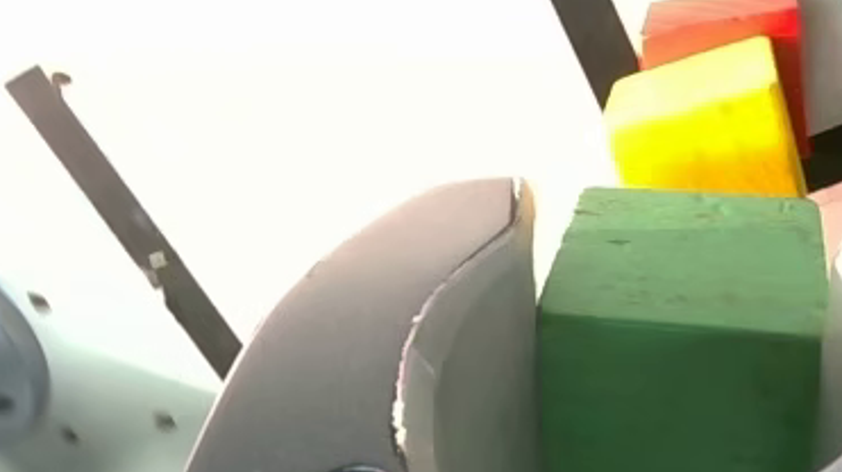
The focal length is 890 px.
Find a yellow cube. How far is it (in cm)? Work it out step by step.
Pixel: (695, 123)
Opposite edges: (616, 156), (786, 114)
Size in the image = sqrt((786 - 616)^2 + (156 - 114)^2) = 175 px
Actual size ≈ 3.8 cm
Depth = focal length * actual size / size in the image = 890 * 3.8 / 175 = 19.3 cm
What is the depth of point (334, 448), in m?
0.07
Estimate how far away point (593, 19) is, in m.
0.27
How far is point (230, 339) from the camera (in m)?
0.35
